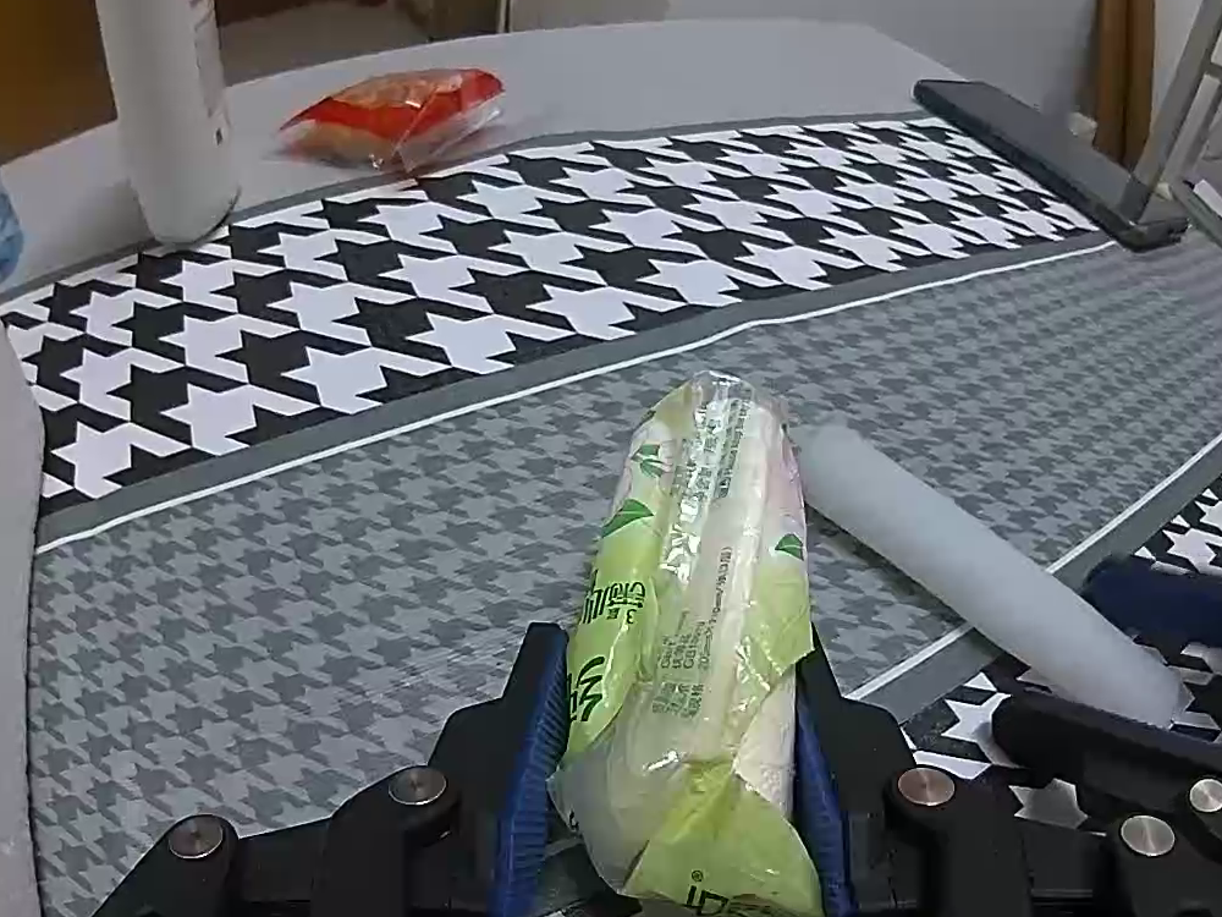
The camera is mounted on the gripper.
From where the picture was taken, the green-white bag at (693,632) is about 9.8 centimeters away.
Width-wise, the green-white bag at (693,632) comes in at 3.4 centimeters.
